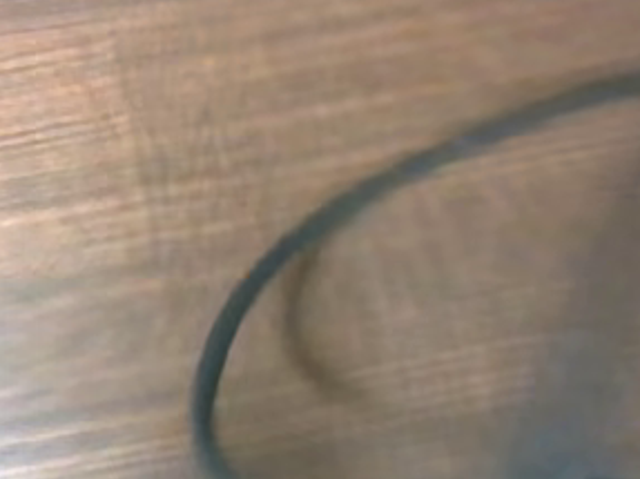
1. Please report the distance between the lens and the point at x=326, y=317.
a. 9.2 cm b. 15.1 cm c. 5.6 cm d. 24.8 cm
b
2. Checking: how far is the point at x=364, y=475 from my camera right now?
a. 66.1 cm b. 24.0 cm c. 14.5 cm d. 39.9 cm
c
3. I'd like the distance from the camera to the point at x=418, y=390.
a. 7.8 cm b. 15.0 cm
b
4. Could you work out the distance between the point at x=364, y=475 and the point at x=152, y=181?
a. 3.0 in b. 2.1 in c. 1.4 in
a
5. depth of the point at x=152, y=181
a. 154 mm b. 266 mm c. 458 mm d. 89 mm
a
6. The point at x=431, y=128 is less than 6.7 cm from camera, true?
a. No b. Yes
a
